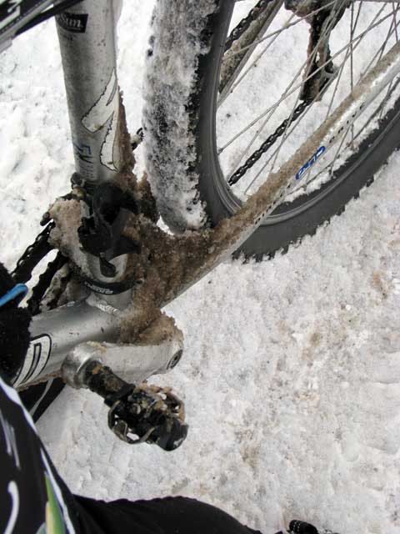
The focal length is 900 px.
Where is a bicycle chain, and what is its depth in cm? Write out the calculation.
Location: (268, 143)
Endpoints: (229, 184), (311, 99)
Apparent size = √((311 - 229)² + (184 - 99)²) = 118 px
True size ≈ 13.7 cm
Distance = focal length × true size / apparent size = 900 × 13.7 / 118 = 104.5 cm
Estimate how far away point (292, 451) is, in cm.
104.2
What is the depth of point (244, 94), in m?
1.266
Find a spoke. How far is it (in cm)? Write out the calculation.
Location: (306, 79)
Endpoints: (219, 151), (391, 14)
Apparent size = √((391 - 219)² + (151 - 14)²) = 220 px
True size ≈ 24.0 cm
Distance = focal length × true size / apparent size = 900 × 24.0 / 220 = 98.2 cm
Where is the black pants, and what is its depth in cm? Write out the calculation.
Location: (161, 517)
Endpoints: (79, 504), (259, 532)
Apparent size = √((259 - 79)² + (532 - 504)²) = 182 px
True size ≈ 15.9 cm
Distance = focal length × true size / apparent size = 900 × 15.9 / 182 = 78.6 cm
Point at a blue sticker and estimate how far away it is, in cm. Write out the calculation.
Location: (310, 162)
Endpoints: (296, 178), (324, 147)
Apparent size = √((324 - 296)² + (178 - 147)²) = 42 px
True size ≈ 4.3 cm
Distance = focal length × true size / apparent size = 900 × 4.3 / 42 = 92.1 cm
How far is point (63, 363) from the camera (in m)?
0.781
